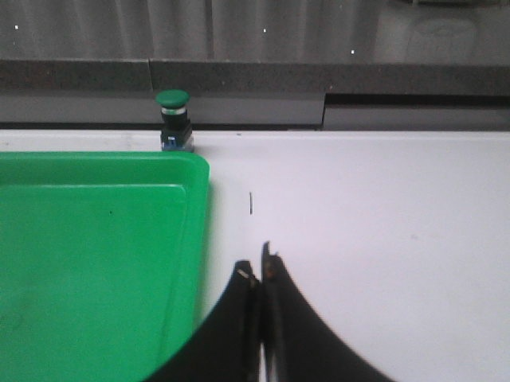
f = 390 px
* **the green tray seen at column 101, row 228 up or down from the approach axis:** Down
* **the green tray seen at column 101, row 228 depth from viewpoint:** 35.9 cm
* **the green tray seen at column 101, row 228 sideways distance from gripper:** Left 14.2 cm
